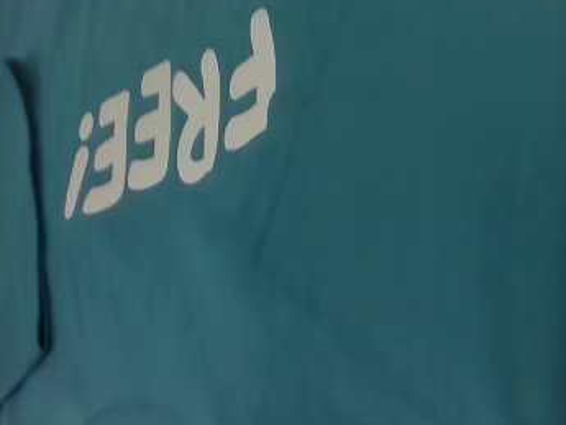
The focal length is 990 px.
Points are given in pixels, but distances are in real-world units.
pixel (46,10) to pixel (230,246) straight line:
260 mm
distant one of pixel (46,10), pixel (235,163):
pixel (46,10)
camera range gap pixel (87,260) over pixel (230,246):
107 mm
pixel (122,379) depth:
420 mm
